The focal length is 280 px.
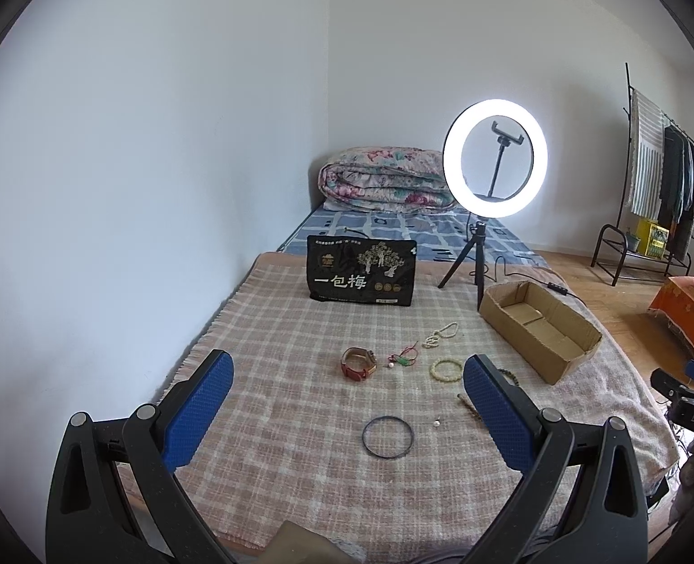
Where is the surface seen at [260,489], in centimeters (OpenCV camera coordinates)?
(-10.6, 25.8, 26.0)

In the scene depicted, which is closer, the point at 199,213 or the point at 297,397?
the point at 297,397

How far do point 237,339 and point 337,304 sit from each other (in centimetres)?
23.5

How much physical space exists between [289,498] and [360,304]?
438 millimetres

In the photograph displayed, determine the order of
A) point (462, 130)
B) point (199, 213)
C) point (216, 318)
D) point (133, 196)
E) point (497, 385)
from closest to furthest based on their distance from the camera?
point (497, 385), point (133, 196), point (462, 130), point (199, 213), point (216, 318)

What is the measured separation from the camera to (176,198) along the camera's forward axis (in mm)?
412

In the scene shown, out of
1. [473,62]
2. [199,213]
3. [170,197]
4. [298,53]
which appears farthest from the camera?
[473,62]

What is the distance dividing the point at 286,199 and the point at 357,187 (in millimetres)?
442

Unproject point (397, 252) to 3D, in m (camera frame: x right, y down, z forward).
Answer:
(0.108, -0.062, 0.583)

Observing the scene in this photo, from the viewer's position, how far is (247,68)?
53.4 centimetres

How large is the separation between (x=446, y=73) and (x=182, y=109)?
1.671 meters

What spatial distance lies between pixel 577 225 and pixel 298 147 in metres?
2.202

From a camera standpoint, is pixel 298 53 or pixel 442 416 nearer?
pixel 442 416

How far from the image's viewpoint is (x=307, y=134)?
1.178 meters

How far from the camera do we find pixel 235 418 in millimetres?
352

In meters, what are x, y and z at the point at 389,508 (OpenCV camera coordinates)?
(0.050, 0.267, 0.244)

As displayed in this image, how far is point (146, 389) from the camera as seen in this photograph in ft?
1.143

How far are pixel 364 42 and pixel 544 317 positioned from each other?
5.845ft

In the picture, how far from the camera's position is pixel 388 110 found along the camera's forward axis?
1.496m

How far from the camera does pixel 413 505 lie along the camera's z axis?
24.5cm

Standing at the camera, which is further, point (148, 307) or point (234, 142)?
point (234, 142)

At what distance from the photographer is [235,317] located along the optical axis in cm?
56.7

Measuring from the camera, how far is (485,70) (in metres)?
1.254
